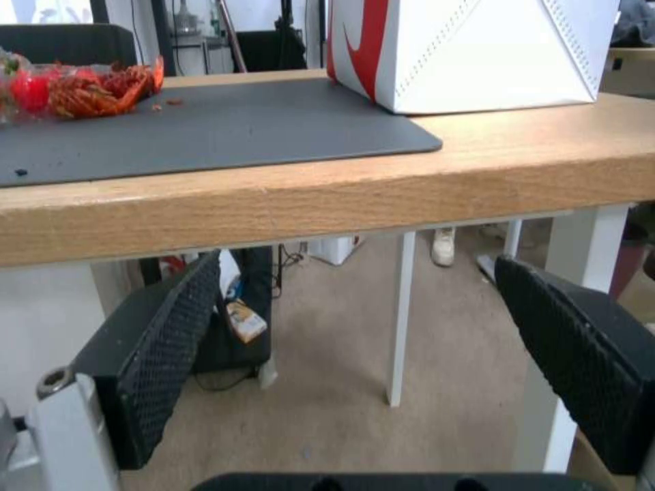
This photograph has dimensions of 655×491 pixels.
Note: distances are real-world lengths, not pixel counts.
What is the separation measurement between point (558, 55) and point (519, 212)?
17.5 cm

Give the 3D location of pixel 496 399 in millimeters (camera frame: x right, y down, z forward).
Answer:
(537, 373, 1059)

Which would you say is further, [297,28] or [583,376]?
[297,28]

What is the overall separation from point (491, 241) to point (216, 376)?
1.53 m

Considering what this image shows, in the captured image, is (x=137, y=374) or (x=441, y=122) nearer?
(x=137, y=374)

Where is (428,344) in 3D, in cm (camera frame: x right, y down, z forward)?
(37.1, 27.9, 124.5)

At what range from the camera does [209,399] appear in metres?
1.05

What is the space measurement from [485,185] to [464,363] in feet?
3.73

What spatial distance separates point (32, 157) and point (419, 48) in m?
0.26

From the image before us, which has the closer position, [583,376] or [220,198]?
[583,376]

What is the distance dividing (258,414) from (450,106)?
94.5 cm

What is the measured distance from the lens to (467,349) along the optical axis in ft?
4.01

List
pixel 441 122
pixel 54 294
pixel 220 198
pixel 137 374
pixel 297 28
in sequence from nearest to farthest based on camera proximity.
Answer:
pixel 137 374
pixel 220 198
pixel 441 122
pixel 54 294
pixel 297 28

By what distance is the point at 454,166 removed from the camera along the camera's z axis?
162 millimetres

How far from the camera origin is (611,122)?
22.8 centimetres

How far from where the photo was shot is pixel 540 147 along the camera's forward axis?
0.18 m

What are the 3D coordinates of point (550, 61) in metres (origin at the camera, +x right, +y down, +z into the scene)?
(0.184, -0.115, 0.272)

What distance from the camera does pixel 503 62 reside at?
0.864ft

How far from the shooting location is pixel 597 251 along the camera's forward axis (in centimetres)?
27.8

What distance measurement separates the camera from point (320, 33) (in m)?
2.38

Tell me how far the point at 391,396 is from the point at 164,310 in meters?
1.03

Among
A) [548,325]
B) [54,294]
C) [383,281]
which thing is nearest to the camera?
[548,325]

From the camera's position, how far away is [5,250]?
0.486 feet
